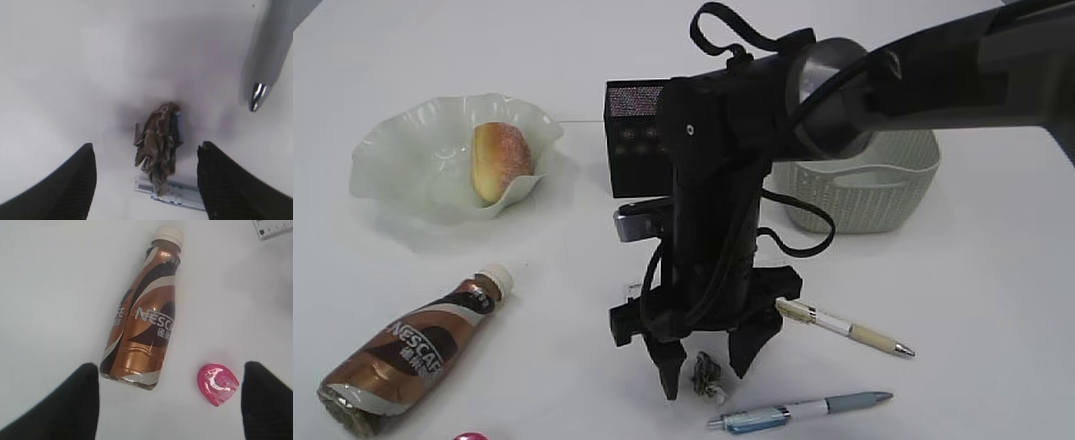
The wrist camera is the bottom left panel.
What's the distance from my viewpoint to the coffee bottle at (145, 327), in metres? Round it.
I'd estimate 0.30 m.

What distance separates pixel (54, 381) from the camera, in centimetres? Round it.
Pixel (54, 381) sits about 34 cm away.

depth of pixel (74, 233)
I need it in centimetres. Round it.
I'd say 36 cm.

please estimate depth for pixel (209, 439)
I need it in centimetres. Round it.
36 cm.

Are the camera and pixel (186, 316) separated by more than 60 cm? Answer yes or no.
no

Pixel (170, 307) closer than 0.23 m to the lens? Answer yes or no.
no

